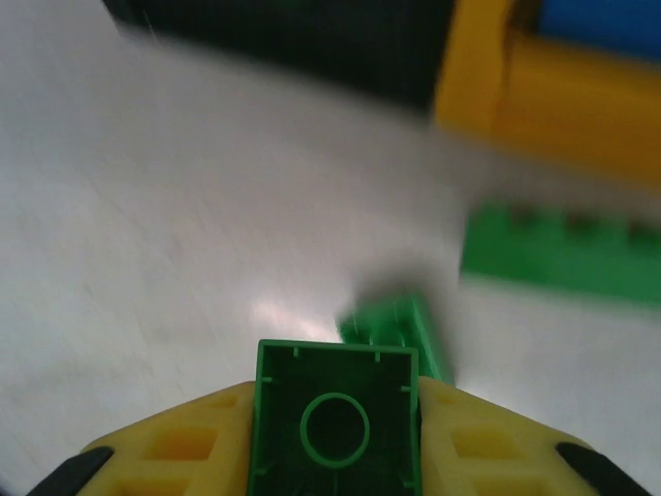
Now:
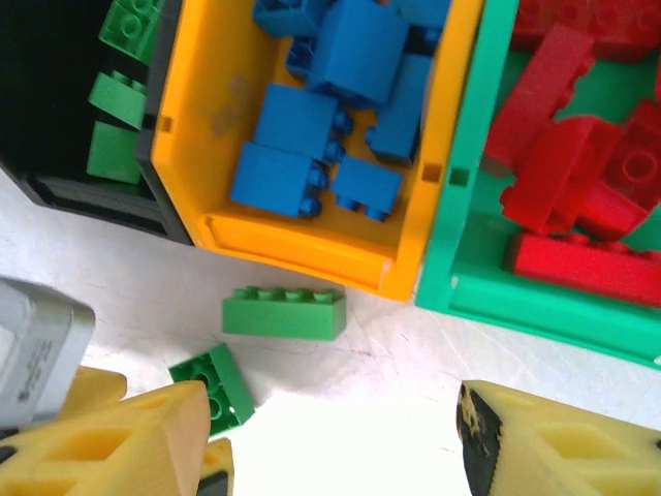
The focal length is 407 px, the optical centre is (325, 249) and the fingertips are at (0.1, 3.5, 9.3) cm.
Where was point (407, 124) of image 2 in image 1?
out of view
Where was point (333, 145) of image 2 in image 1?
out of view
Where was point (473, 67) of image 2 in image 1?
out of view
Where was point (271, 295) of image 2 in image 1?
[565, 228]
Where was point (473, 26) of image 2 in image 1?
out of view
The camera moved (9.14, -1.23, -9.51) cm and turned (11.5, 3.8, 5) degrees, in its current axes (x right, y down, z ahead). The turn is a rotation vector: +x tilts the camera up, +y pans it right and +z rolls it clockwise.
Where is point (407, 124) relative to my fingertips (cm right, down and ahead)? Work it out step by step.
Match in image 1: out of view, so can't triangulate
Depth by eye ~ 19.3 cm
Right of the camera = (x - centre x) * depth / focal length = (407 - 325) * 19.3 / 407 = 3.9 cm
Down from the camera = (y - centre y) * depth / focal length = (124 - 249) * 19.3 / 407 = -5.9 cm
From the fingertips = (right, down, depth) - fingertips = (3.9, -5.9, 19.3) - (0.1, 3.5, 9.3) = (3.8, -9.4, 10.0) cm
Would closing now pinch that exact spot? no
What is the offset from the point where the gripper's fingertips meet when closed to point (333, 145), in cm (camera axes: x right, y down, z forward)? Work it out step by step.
Match in image 1: out of view, so can't triangulate
Depth by eye ~ 20.5 cm
Right of the camera = (x - centre x) * depth / focal length = (333 - 325) * 20.5 / 407 = 0.4 cm
Down from the camera = (y - centre y) * depth / focal length = (145 - 249) * 20.5 / 407 = -5.2 cm
From the fingertips = (right, down, depth) - fingertips = (0.4, -5.2, 20.5) - (0.1, 3.5, 9.3) = (0.3, -8.7, 11.2) cm
Would closing now pinch that exact spot? no
